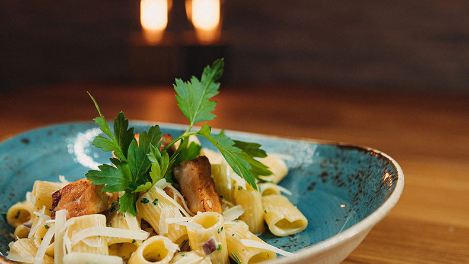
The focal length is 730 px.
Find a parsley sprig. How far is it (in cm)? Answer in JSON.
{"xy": [158, 161], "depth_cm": 42.8}
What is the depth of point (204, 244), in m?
0.387
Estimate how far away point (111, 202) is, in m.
0.427
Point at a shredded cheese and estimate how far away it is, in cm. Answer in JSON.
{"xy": [108, 234], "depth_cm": 38.0}
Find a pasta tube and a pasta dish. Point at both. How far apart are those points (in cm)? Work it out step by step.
Pasta tube: pixel (85, 247), depth ≈ 38.0 cm
Pasta dish: pixel (158, 202), depth ≈ 41.8 cm
Gap in the image plane ≈ 4.3 cm
Depth gap = 41.8 − 38.0 = 3.8 cm
Total distance = √(gap in the image plane² + depth gap²) = √(4.3² + 3.8²) = 5.7 cm
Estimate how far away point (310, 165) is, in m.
0.512
